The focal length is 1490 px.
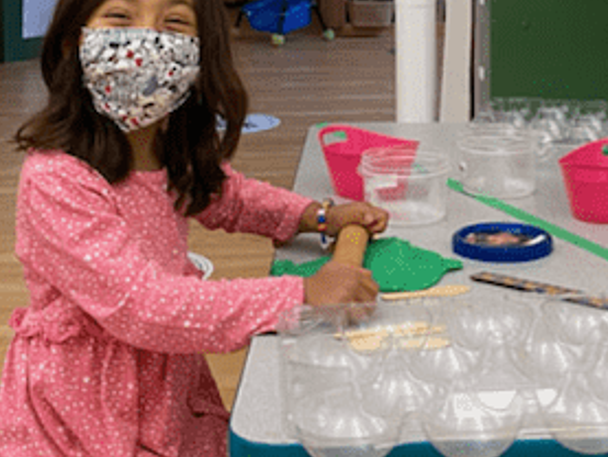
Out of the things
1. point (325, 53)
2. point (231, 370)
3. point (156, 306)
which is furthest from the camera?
point (325, 53)

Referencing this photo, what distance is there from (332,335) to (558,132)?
106 cm

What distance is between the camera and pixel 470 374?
1290 millimetres

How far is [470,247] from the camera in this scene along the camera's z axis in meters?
1.71

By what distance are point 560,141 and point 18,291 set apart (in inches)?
83.1

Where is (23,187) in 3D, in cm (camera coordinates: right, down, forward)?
(-31, -4, 168)

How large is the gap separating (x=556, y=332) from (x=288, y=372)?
0.84 ft

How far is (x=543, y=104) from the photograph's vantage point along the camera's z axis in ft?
8.57

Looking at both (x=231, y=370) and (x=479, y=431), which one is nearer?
(x=479, y=431)

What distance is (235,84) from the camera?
72.0 inches

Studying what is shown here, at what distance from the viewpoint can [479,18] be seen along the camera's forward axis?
3.15 meters

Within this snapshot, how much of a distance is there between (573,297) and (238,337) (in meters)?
0.34

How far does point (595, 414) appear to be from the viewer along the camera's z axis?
3.92ft

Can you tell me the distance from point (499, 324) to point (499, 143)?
718mm

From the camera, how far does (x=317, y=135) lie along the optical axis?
2369mm

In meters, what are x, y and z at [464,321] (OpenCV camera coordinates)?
(0.15, 0.09, 1.41)

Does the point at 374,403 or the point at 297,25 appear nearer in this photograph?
the point at 374,403

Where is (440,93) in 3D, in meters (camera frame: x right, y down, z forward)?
(0.38, -0.38, 4.16)

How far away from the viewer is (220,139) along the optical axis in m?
1.86

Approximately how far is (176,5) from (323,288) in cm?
42

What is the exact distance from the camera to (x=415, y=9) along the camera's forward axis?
11.5 ft

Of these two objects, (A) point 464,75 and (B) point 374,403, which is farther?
(A) point 464,75

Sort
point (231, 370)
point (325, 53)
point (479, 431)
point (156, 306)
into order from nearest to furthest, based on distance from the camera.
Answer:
point (479, 431), point (156, 306), point (231, 370), point (325, 53)
